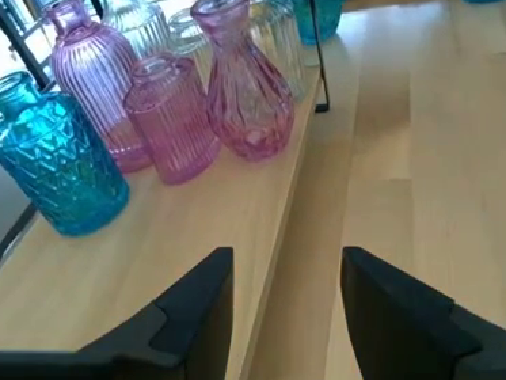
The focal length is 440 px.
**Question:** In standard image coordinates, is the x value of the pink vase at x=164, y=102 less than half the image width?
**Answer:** Yes.

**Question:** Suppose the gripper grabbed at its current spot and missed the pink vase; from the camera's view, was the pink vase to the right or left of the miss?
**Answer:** Left.

